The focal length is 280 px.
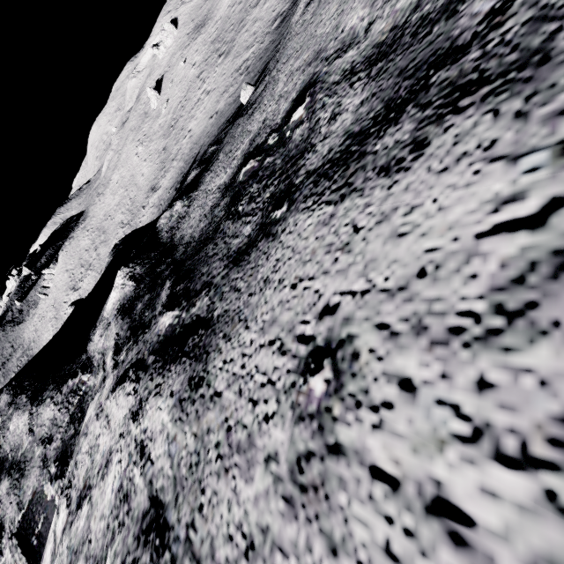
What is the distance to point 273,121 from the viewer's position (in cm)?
234

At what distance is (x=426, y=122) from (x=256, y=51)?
29799 mm

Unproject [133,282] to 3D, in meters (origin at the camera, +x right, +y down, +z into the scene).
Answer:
(-1.84, 0.01, 3.49)

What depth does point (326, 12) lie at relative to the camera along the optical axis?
231 centimetres

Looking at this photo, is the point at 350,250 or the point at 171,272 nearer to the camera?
the point at 350,250

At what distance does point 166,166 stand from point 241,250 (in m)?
41.9

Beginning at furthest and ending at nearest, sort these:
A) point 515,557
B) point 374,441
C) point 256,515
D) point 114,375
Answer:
1. point 114,375
2. point 256,515
3. point 374,441
4. point 515,557

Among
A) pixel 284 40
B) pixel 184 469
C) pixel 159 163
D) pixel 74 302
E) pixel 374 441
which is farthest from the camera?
pixel 159 163

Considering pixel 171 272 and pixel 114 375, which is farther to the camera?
pixel 171 272

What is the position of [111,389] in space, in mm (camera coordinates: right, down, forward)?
(-1324, 831, 2189)

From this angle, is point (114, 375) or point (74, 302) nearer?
point (114, 375)

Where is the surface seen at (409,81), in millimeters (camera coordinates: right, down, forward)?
(495, -779, 1096)

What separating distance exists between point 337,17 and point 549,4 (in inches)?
70.7

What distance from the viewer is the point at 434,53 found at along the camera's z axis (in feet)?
3.42

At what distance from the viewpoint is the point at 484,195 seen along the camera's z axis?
636 mm

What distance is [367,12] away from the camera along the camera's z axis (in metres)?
1.68

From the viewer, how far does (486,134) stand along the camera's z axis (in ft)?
2.31

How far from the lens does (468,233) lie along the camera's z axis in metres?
0.63

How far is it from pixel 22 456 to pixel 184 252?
3.21m

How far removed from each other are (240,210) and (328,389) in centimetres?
154

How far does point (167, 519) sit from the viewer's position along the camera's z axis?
1077 mm

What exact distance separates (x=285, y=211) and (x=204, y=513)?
1278 mm

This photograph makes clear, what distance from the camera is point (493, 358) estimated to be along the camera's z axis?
0.50 meters
